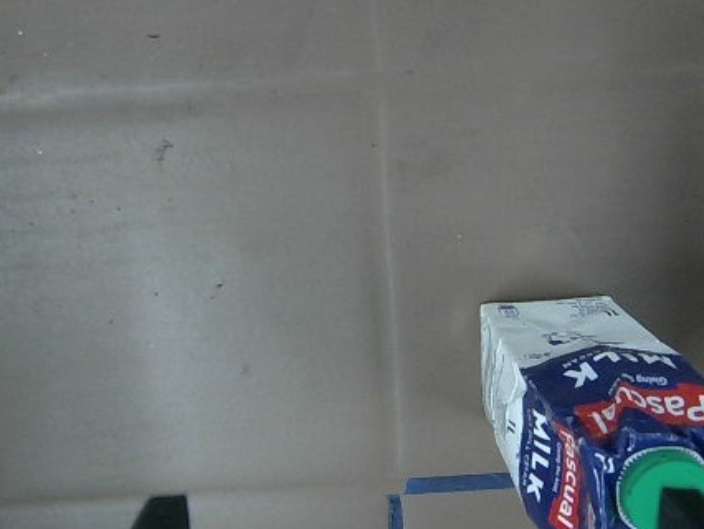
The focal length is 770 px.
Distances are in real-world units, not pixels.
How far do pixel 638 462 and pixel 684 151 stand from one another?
22.2 centimetres

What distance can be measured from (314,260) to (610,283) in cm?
16.7

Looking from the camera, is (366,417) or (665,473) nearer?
(665,473)

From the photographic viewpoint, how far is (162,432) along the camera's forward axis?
45.5 cm

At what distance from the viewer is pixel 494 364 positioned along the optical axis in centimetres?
38.0

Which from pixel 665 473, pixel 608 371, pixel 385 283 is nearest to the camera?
pixel 665 473

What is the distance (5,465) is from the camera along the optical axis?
461mm

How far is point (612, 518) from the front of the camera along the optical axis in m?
0.258

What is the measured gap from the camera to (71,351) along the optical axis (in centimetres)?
44.6

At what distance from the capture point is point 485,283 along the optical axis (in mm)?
434

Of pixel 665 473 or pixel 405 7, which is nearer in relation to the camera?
pixel 665 473

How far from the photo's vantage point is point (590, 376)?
0.997ft

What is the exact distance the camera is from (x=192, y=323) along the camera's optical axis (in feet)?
1.447

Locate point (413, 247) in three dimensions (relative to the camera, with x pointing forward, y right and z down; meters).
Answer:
(0.430, 0.035, -0.010)

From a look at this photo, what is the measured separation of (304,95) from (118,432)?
22.4cm

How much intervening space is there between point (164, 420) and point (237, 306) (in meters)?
0.082

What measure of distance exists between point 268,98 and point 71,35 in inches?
4.35

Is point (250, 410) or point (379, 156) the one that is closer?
point (379, 156)

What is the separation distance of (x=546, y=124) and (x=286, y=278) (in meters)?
0.167

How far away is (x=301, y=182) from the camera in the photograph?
424mm

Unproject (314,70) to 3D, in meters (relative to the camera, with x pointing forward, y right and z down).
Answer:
(0.411, -0.020, -0.105)

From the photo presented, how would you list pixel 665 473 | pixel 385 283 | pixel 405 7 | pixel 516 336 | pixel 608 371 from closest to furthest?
1. pixel 665 473
2. pixel 608 371
3. pixel 516 336
4. pixel 405 7
5. pixel 385 283

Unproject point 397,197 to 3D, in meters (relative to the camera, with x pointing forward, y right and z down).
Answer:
(0.424, 0.025, -0.037)
